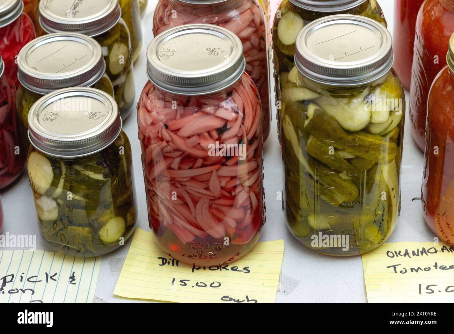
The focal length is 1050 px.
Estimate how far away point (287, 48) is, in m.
0.88
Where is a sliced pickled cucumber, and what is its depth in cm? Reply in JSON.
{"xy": [39, 172], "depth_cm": 82.2}
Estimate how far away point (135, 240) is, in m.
0.89
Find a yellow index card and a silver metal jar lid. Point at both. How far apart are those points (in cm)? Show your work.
Yellow index card: pixel (199, 280), depth ≈ 85.0 cm
Silver metal jar lid: pixel (195, 59), depth ≈ 78.7 cm
Difference across the image ≈ 17.2 cm
Depth difference = 85.0 - 78.7 = 6.3 cm
Total distance = sqrt(difference across the image^2 + depth difference^2) = sqrt(17.2^2 + 6.3^2) = 18.3 cm
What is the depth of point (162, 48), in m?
0.80
